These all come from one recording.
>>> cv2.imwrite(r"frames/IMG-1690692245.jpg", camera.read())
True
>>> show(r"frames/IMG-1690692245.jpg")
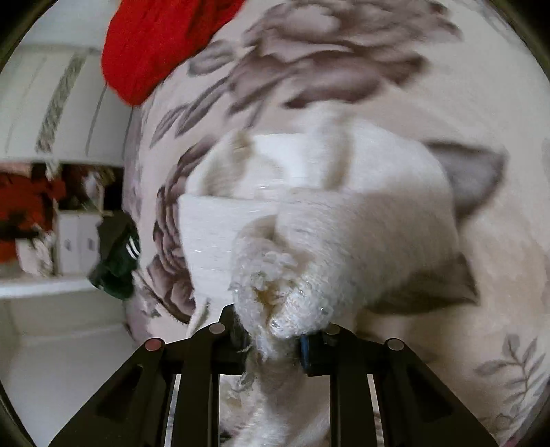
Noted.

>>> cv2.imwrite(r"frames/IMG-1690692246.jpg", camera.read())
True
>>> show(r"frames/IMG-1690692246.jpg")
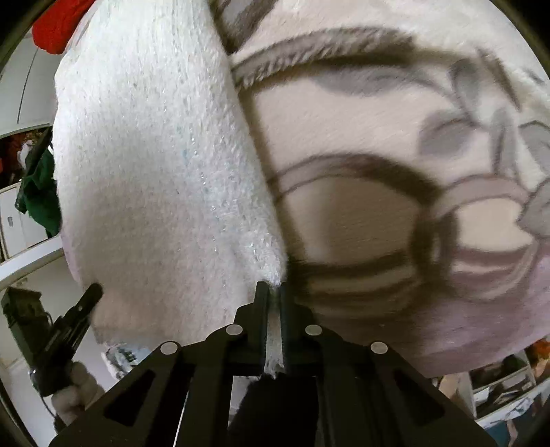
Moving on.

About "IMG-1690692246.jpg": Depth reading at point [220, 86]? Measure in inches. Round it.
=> 3 inches
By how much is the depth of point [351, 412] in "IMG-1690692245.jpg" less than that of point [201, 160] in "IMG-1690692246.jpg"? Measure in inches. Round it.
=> 2 inches
